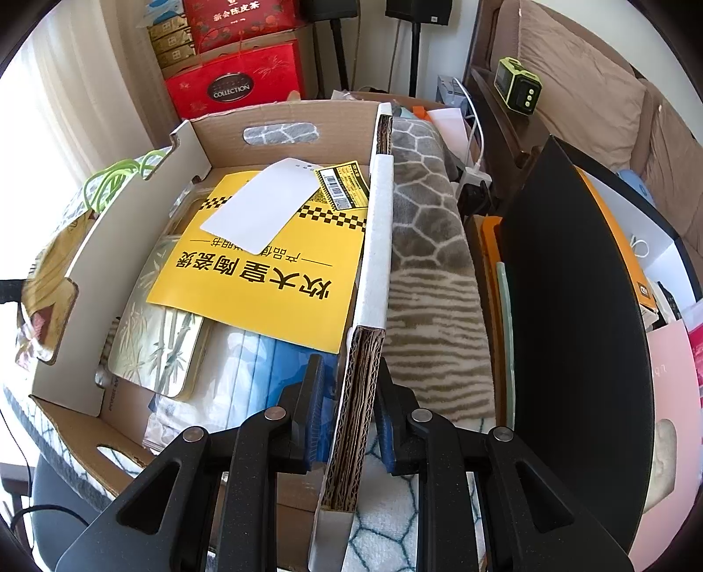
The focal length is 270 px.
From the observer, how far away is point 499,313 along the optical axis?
19.7 cm

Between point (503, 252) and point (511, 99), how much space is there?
1.190 ft

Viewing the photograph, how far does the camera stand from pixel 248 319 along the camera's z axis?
0.130 meters

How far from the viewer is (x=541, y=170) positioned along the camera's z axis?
151 mm

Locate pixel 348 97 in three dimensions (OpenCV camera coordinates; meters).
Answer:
(0.008, -0.476, 0.537)

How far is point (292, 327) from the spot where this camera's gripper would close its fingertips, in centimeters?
3.3

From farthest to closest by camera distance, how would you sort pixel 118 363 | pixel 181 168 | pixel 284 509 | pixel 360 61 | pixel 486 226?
pixel 360 61 > pixel 486 226 > pixel 181 168 > pixel 118 363 > pixel 284 509

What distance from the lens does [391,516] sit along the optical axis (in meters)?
0.095

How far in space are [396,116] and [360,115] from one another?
463 mm

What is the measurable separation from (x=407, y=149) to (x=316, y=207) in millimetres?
124

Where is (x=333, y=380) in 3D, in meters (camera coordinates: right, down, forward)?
(-0.006, 0.043, 0.126)

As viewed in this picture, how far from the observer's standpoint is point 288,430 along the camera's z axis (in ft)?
0.242

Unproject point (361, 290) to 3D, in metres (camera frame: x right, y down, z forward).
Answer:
(0.005, -0.001, 0.084)

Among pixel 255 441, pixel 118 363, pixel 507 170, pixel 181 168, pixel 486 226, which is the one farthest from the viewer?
pixel 507 170

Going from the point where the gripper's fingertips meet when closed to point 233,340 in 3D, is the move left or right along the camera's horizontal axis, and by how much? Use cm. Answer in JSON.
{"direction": "left", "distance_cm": 5.8}

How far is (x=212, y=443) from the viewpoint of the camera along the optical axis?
65 millimetres

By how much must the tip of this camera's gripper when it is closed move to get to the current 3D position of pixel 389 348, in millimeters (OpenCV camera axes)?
(22, -7, 10)

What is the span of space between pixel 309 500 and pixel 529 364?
158 millimetres

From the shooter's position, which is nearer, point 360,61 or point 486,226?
point 486,226

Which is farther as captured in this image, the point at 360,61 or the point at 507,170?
the point at 360,61

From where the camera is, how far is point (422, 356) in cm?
13.6

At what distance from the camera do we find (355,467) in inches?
2.66

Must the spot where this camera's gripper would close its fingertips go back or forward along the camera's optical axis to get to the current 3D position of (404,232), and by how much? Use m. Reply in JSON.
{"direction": "forward", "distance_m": 0.047}

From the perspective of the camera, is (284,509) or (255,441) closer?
(255,441)

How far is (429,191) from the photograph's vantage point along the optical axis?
0.643ft

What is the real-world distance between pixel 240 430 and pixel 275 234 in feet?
0.379

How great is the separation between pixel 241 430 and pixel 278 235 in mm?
115
